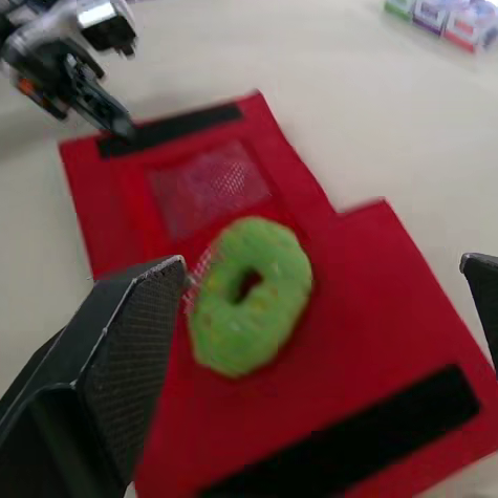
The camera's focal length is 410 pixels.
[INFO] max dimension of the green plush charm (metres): 0.10
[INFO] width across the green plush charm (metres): 0.06
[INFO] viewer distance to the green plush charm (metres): 0.25
